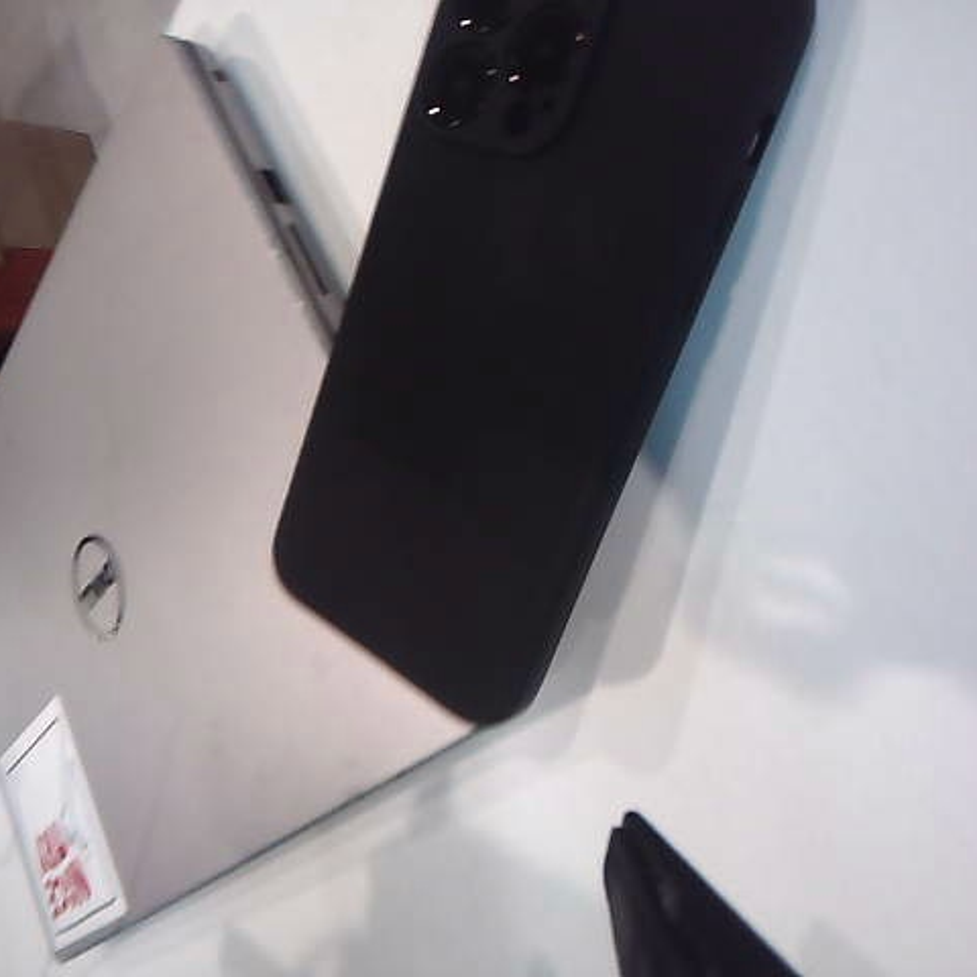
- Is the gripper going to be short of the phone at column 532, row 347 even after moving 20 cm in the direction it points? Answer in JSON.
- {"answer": false}
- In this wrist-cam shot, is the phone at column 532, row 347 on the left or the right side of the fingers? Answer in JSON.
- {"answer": "right"}
